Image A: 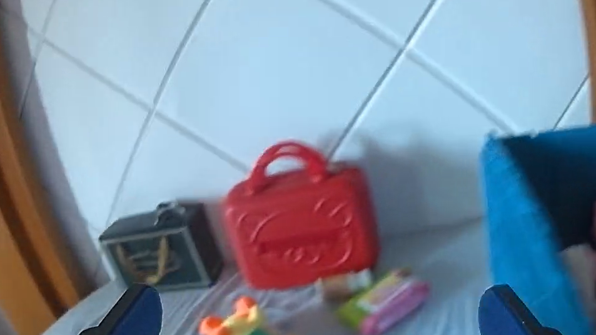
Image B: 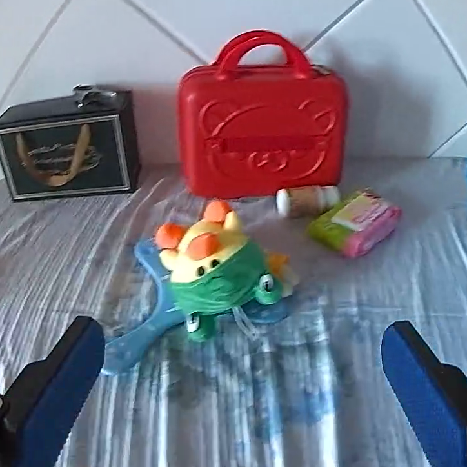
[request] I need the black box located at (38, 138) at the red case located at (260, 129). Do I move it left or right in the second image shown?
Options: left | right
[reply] right
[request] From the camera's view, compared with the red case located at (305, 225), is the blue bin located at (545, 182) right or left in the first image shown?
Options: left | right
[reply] right
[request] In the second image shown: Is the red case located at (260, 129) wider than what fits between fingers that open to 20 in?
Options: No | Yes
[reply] No
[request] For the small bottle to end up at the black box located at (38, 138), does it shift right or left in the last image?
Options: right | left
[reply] left
